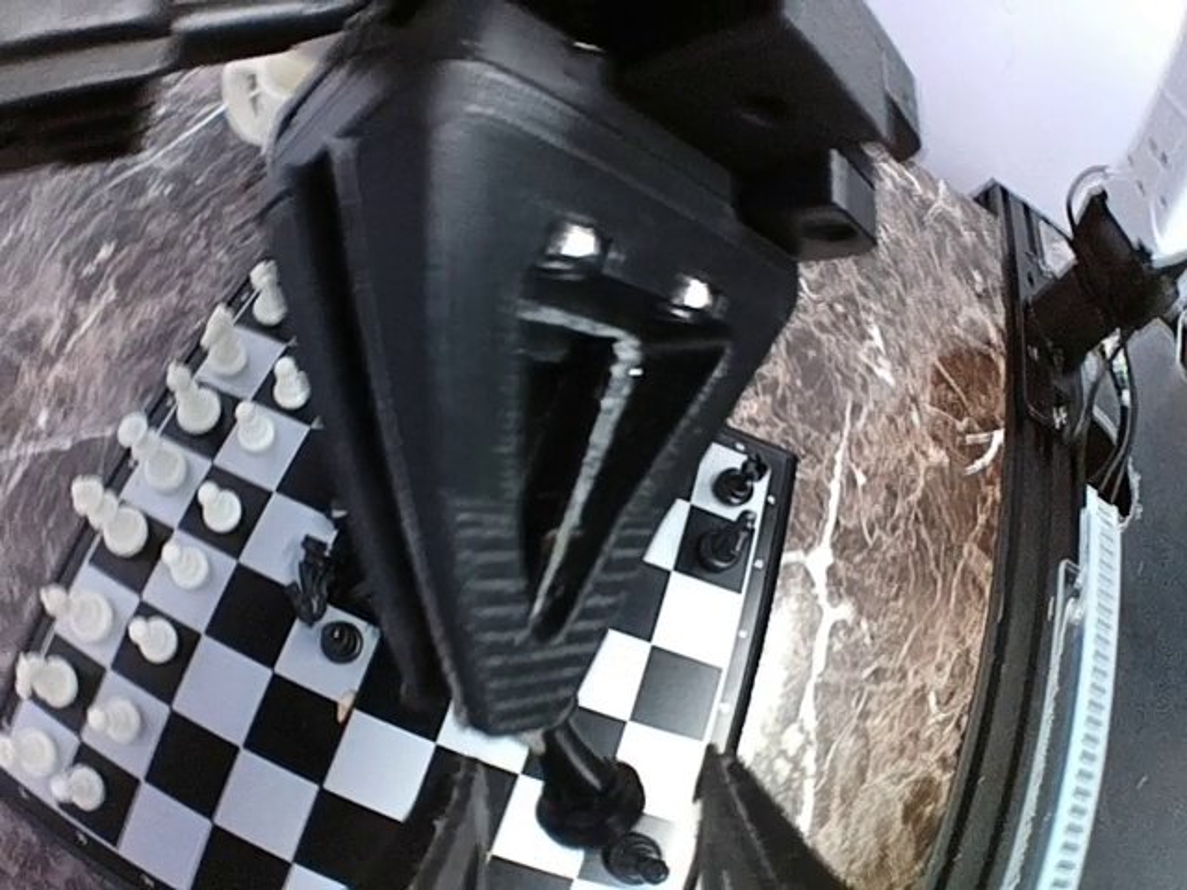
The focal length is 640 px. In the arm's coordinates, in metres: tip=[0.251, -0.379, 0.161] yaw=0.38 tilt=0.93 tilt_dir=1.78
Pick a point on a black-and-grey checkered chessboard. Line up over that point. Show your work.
Black-and-grey checkered chessboard: pixel (245, 787)
Spot straight below the gripper: (592, 784)
Offset right in the image: about -0.096 m
Offset up in the image: about -0.014 m
Image right, in the arm's axes = (cos(yaw), sin(yaw)) = (cos(0.38), sin(0.38)) = (0.929, 0.371)
Image up, in the arm's axes = (-sin(yaw), cos(yaw)) = (-0.371, 0.929)
Move = offset right * image right + offset up * image up = -0.096 * (0.929, 0.371) + (-0.014) * (-0.371, 0.929) = (-0.084, -0.049) m
Goal = tip + move = (0.251, -0.379) + (-0.084, -0.049) = (0.167, -0.428) m
Distance to move = sqrt((-0.084)^2 + (-0.049)^2) = 0.097 m
Lined up already (within 0.02 m)? 0.097 >= 0.02, so no
